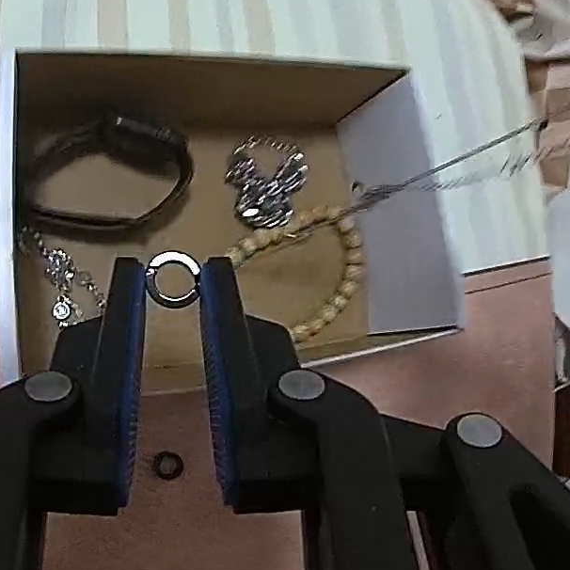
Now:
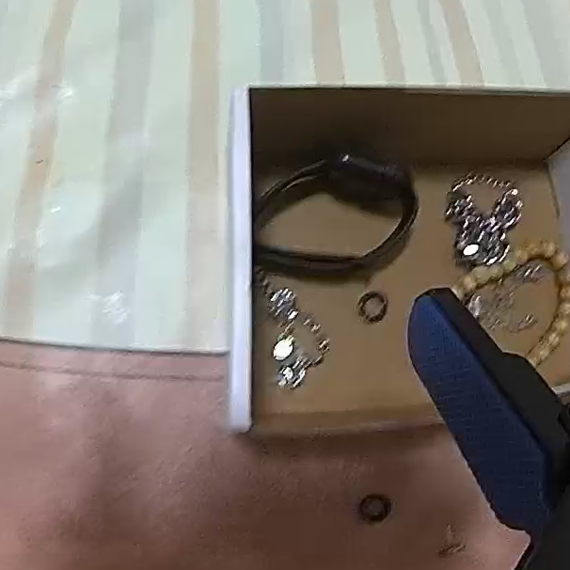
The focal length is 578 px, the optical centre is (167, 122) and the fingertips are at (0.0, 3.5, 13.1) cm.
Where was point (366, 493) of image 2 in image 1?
[157, 451]
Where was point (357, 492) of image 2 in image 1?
[148, 450]
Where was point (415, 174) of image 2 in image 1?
[191, 137]
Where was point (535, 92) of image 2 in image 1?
[321, 63]
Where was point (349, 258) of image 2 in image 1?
[123, 220]
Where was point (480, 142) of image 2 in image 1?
[266, 107]
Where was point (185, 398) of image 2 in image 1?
out of view
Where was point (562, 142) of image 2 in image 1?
[351, 109]
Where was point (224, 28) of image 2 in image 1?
out of view
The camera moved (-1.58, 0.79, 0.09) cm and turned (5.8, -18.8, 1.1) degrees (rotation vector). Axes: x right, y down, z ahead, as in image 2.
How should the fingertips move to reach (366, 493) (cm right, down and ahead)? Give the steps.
Same point in image 1: (157, 451)
Lens distortion: too large to triangulate
Depth by eye: about 19.5 cm
Right of the camera: about 8.3 cm
Down from the camera: about 15.5 cm
Offset = (right, down, depth) - fingertips = (8.3, 15.5, 19.5) - (0.0, 3.5, 13.1) = (8.3, 12.0, 6.4) cm
If I closed now, would that point be between the fingertips? no
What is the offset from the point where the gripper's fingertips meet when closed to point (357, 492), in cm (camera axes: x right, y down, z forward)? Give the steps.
Same point in image 1: (148, 450)
Lens distortion: too large to triangulate
Depth by eye: about 19.6 cm
Right of the camera: about 7.9 cm
Down from the camera: about 15.5 cm
Offset = (right, down, depth) - fingertips = (7.9, 15.5, 19.6) - (0.0, 3.5, 13.1) = (7.9, 12.0, 6.5) cm
If I closed now, would that point be between the fingertips? no
